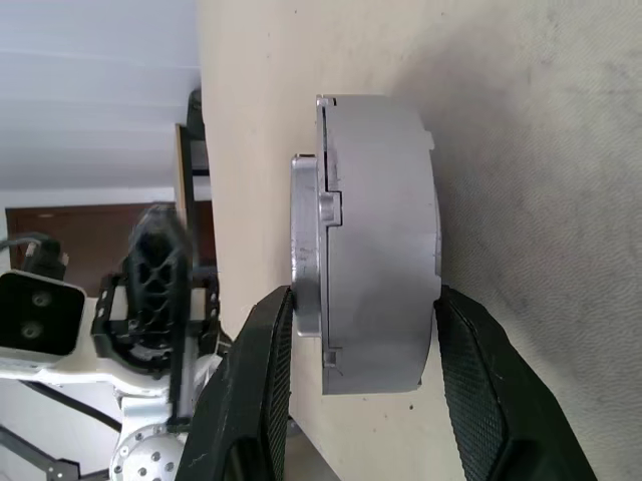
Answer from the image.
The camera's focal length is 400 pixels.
distance the surface at <465, 254> and the surface at <228, 420>
In mm, please. Roughly is fine.
Answer: roughly 88 millimetres
distance the surface at <483, 434> and the surface at <386, 320>
In mm, please. Roughly is fine.
Answer: roughly 27 millimetres
distance the surface at <372, 195> and the surface at <189, 284>
In mm, please. Roughly is fine.
Answer: roughly 110 millimetres
Which is the closer of the two, the surface at <465, 254> or the surface at <386, 320>?
Answer: the surface at <386, 320>
The surface at <189, 284> is how far from the camera? In mm, please. Roughly is fine.
Answer: roughly 167 millimetres
Need the farther of the surface at <372, 195> and the surface at <228, 420> from the camera.
Answer: the surface at <372, 195>
